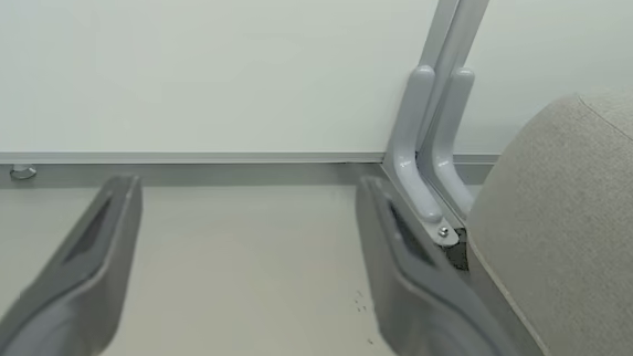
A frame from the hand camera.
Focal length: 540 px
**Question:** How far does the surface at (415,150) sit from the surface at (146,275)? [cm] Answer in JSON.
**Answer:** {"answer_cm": 47.8}

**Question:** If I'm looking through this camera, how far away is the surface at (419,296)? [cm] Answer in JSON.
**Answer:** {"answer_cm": 8.6}

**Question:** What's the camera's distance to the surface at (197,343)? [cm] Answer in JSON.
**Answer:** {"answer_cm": 63.5}

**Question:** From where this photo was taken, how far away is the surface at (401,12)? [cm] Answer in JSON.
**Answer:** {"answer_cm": 77.7}

